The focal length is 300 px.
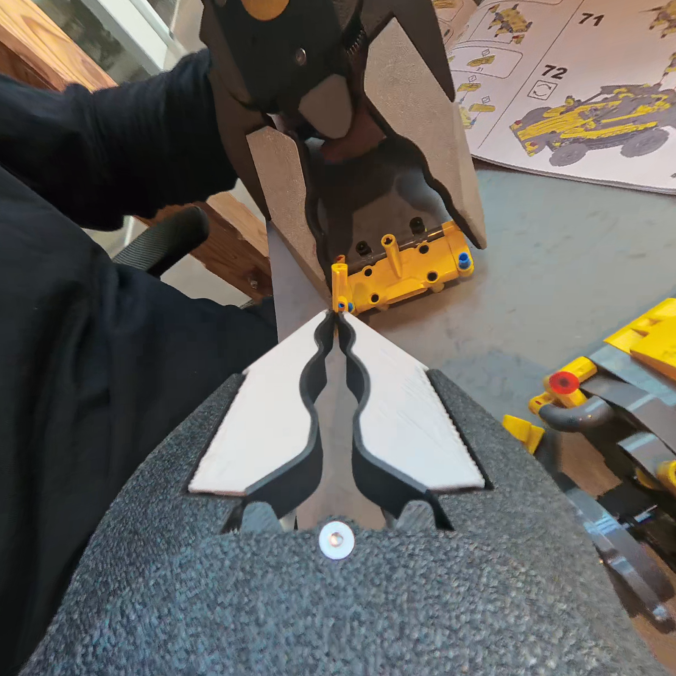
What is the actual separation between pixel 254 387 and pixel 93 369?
0.556ft

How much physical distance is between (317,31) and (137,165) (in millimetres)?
258

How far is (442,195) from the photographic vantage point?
5.98 inches

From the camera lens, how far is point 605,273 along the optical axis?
0.135 meters

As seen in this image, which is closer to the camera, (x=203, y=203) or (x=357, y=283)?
(x=357, y=283)

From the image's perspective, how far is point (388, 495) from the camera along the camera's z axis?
0.226ft

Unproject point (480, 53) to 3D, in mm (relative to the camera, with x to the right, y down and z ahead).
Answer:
(92, -181, 200)

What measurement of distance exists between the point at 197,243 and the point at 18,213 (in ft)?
0.635

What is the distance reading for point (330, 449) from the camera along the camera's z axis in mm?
167

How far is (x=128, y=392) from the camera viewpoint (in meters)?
0.192

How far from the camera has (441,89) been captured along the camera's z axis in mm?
130

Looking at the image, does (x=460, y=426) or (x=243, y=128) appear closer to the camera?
(x=460, y=426)

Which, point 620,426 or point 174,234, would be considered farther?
point 174,234

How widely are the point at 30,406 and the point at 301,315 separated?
0.537 ft

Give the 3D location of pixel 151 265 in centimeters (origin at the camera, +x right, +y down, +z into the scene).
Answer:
(-24.0, -9.2, 39.8)

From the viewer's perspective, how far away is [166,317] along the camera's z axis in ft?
0.814

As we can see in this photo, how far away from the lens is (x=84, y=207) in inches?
12.55

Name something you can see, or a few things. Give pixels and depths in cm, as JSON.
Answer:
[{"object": "assembly", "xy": [404, 274], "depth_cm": 16.3}]
